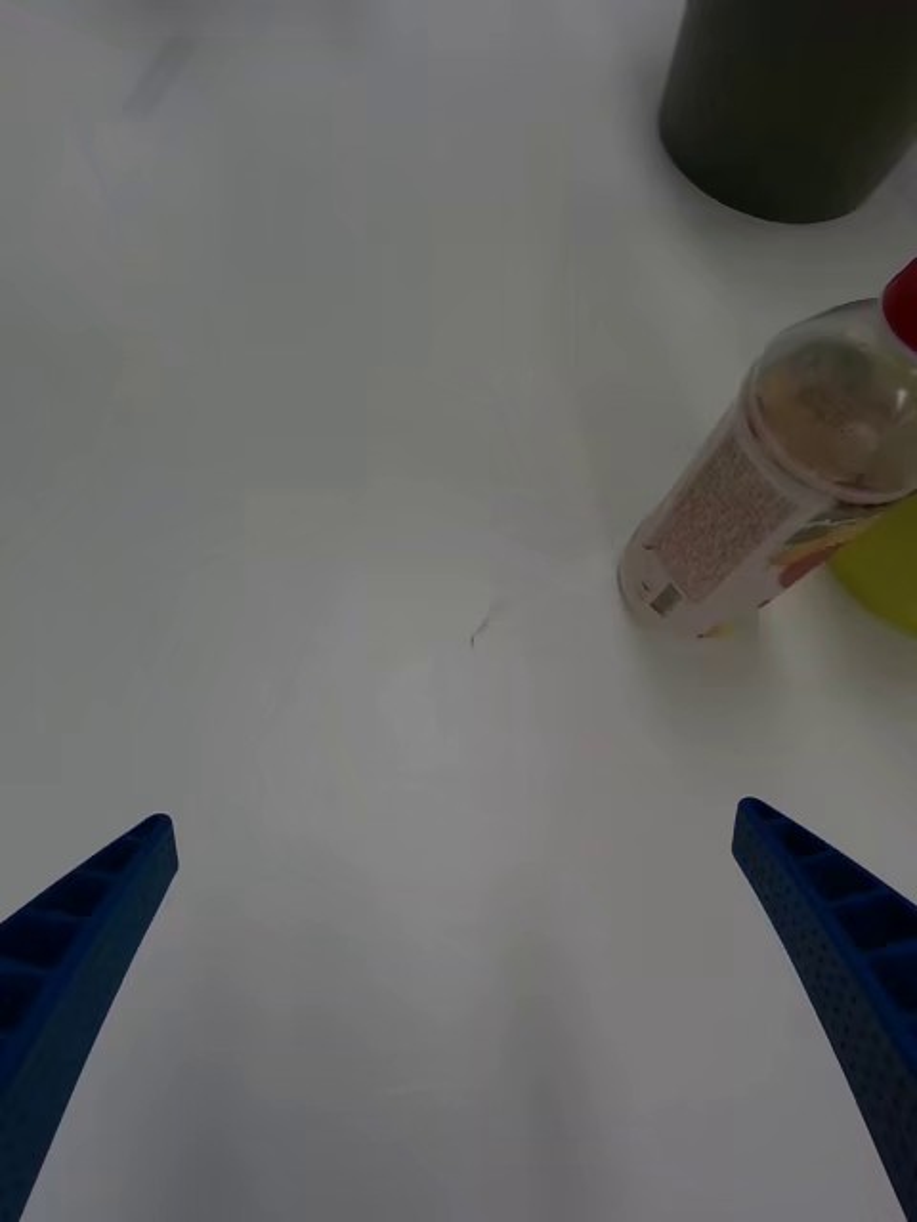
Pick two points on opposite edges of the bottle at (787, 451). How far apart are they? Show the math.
True size ≈ 6.4 cm
Edges: (740, 393), (855, 535)
Apparent size = √((855 - 740)² + (535 - 393)²) = 183 px
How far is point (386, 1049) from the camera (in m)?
0.284
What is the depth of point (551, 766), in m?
0.335
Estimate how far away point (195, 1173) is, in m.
0.261
